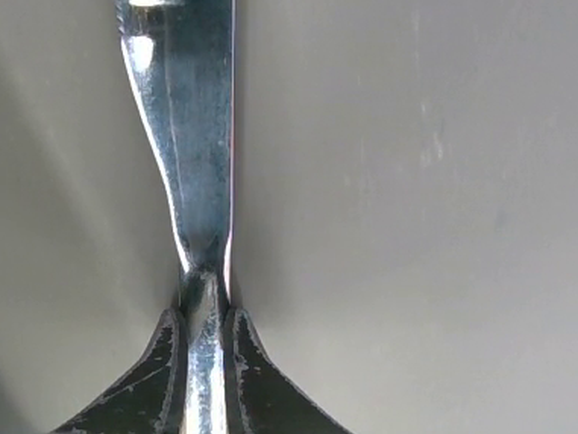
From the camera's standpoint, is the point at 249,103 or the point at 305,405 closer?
the point at 305,405

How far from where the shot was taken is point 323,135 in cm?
12.7

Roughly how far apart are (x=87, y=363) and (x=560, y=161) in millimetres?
124

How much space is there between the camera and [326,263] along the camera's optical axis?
143 millimetres

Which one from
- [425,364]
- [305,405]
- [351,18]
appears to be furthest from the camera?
[425,364]

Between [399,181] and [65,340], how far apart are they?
0.302 ft

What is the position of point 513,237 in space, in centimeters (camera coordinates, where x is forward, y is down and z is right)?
(14.3, 0.5, 5.2)

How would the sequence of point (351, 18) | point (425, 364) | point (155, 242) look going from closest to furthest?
point (351, 18) < point (155, 242) < point (425, 364)

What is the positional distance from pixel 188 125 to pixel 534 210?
8.0 centimetres

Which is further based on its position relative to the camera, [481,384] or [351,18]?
[481,384]

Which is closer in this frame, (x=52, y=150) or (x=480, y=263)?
(x=52, y=150)

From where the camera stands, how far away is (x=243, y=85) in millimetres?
120

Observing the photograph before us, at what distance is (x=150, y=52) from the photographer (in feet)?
0.37

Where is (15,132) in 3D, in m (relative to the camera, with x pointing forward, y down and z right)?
(0.121, -0.018, -0.058)

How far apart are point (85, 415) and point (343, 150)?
76mm

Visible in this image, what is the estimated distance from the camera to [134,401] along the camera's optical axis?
0.279 feet

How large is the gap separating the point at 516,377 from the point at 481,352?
0.047 ft

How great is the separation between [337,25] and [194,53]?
0.091 feet

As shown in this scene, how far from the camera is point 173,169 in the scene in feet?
0.41

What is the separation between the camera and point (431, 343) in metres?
0.16

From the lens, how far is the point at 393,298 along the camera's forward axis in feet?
0.49

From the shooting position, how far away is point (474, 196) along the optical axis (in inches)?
5.40

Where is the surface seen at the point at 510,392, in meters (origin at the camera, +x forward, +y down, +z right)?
(0.168, 0.048, 0.060)
